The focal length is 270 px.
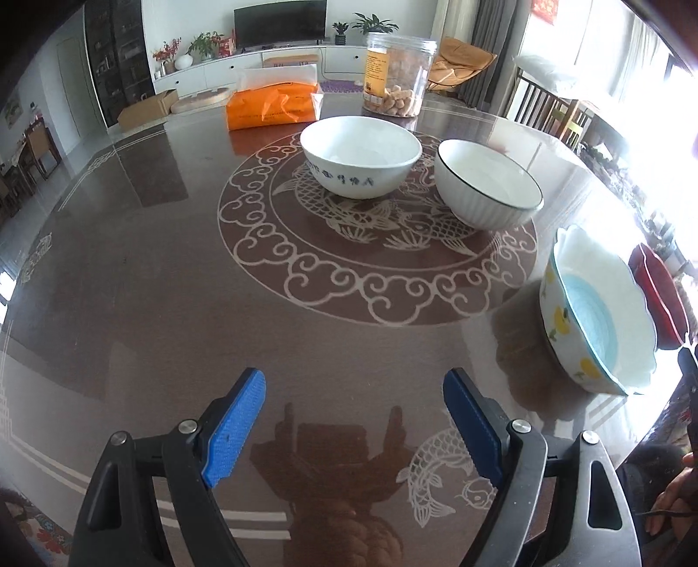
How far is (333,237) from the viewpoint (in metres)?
0.223

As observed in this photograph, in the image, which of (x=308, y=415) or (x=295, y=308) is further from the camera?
(x=295, y=308)

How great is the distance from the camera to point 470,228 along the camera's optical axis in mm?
245

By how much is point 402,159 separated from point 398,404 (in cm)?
21.9

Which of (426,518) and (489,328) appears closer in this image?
(426,518)

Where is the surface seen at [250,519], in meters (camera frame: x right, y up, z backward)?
(-0.062, -0.133, -0.113)

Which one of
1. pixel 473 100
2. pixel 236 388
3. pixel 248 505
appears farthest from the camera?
pixel 473 100

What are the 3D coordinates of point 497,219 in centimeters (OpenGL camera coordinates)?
(12.2, 6.8, -19.7)

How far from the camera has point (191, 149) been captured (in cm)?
30.3

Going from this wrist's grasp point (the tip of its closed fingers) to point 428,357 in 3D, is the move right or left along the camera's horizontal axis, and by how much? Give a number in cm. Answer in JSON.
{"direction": "right", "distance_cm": 5.2}

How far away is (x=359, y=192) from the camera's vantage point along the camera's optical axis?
0.730 feet

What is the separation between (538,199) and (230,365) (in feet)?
0.974

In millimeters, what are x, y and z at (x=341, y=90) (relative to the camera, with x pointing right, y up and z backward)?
(-90, 1681, -1680)

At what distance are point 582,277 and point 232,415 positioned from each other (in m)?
0.332

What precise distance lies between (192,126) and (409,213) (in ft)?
1.436

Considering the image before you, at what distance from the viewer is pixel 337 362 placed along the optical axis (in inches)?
6.70

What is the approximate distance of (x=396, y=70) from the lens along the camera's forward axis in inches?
11.98

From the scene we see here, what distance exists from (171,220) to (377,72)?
36.9cm

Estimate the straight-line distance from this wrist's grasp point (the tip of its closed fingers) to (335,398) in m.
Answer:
0.040

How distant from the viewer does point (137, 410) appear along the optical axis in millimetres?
135

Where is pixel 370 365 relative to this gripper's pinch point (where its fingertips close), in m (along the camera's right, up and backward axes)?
(0.012, -0.008, -0.040)

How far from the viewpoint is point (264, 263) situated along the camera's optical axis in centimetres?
20.5

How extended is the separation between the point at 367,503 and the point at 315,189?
27.0 centimetres

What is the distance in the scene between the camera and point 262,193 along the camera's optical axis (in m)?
0.249

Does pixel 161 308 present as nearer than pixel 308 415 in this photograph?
No

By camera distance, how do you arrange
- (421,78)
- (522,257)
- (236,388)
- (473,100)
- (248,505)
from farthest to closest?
(473,100), (421,78), (522,257), (248,505), (236,388)

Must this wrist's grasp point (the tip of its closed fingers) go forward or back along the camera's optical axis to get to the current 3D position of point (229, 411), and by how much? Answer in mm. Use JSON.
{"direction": "back", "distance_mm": 51}
